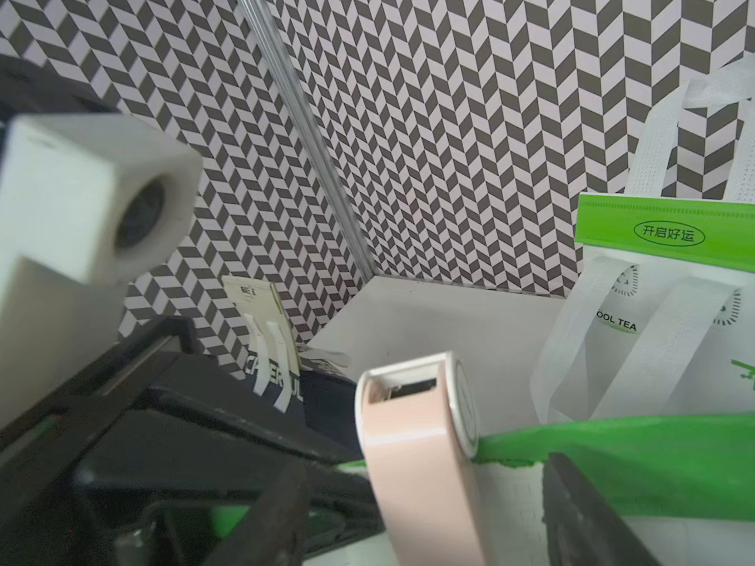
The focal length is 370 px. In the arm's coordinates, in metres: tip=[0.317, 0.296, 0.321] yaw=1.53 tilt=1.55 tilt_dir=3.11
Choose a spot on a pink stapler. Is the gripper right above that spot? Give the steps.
Pink stapler: pixel (418, 451)
Spot straight below the gripper: (406, 477)
Gap right in the image ≈ 0.006 m
Gap up in the image ≈ -0.001 m
Image right, in the arm's axes = (cos(yaw), sin(yaw)) = (cos(1.53), sin(1.53)) = (0.041, 0.999)
Image up, in the arm's axes = (-sin(yaw), cos(yaw)) = (-0.999, 0.041)
Move = gap right * image right + gap up * image up = 0.006 * (0.041, 0.999) + (-0.001) * (-0.999, 0.041) = (0.001, 0.006) m
Target = tip + move = (0.317, 0.296) + (0.001, 0.006) = (0.318, 0.302) m
Distance to move = sqrt(0.001^2 + 0.006^2) = 0.006 m
Lined up (within 0.02 m)? 0.006 < 0.02, so yes
